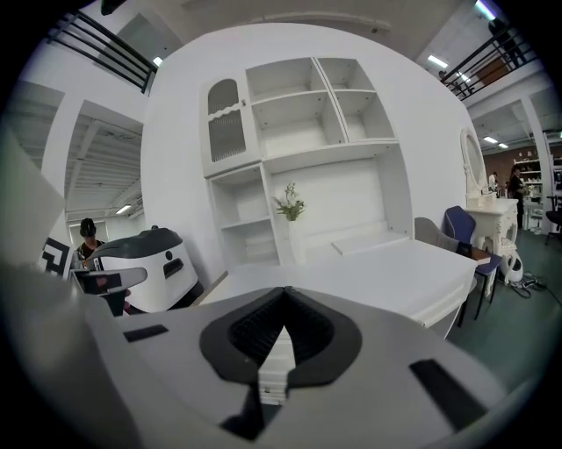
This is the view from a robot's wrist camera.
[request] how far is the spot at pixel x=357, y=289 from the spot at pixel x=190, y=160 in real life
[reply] roughly 125.6 centimeters
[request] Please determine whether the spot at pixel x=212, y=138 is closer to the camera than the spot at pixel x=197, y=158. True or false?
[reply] true
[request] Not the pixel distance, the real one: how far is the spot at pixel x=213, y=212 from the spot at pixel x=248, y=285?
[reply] roughly 38.2 centimeters
